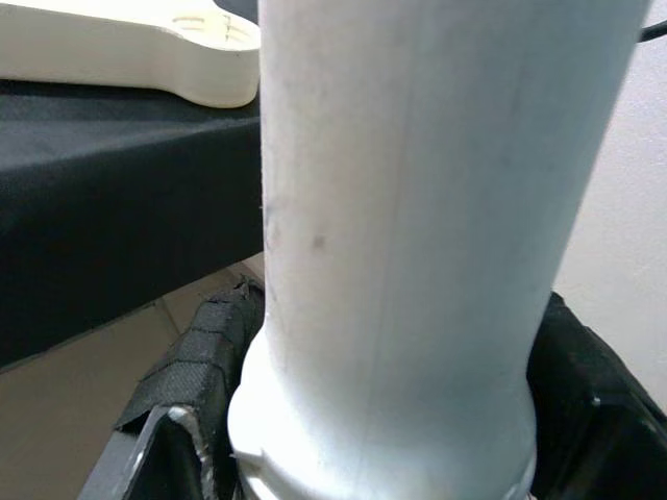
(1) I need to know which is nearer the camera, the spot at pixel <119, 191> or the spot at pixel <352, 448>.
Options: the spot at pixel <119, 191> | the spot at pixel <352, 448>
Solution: the spot at pixel <352, 448>
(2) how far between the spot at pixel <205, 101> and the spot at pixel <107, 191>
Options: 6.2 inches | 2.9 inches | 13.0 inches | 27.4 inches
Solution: 2.9 inches
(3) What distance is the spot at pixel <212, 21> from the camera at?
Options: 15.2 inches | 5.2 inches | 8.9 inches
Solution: 8.9 inches
